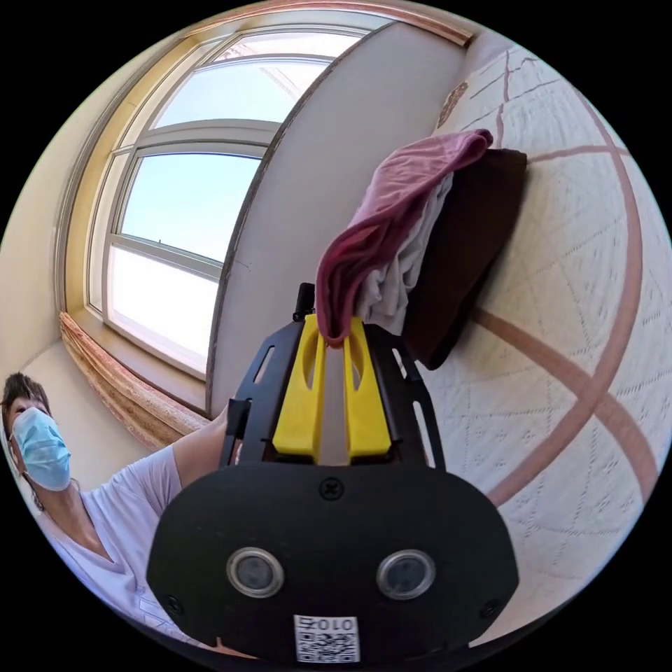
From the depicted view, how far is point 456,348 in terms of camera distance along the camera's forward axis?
0.15m

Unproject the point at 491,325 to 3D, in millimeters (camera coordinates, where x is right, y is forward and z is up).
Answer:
(116, 120, 14)

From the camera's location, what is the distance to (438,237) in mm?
151

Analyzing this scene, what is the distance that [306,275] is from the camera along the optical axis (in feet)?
2.04

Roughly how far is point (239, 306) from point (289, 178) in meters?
0.49

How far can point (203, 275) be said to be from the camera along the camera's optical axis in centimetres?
78.6

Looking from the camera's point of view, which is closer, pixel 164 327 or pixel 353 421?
pixel 353 421

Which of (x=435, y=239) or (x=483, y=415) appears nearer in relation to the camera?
(x=483, y=415)

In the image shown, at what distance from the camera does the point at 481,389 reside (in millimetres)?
117

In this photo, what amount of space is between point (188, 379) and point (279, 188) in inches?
45.38

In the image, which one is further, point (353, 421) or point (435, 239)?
point (435, 239)

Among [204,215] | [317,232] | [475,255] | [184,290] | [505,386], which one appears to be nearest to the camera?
[505,386]

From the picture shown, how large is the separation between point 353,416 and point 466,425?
11.4cm

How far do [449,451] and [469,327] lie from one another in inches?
4.19

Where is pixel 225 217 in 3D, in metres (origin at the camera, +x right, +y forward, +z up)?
(-0.514, 0.702, 0.580)

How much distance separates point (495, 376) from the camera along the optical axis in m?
0.11

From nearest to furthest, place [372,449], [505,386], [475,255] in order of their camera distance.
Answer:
[372,449] < [505,386] < [475,255]

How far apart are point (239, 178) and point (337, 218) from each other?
569 millimetres

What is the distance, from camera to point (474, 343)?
13.3 centimetres

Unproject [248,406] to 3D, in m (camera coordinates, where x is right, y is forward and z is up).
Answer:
(-0.036, 0.073, -0.025)

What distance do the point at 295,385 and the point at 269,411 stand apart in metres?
0.01

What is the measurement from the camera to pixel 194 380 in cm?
102.2

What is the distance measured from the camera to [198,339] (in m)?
0.98
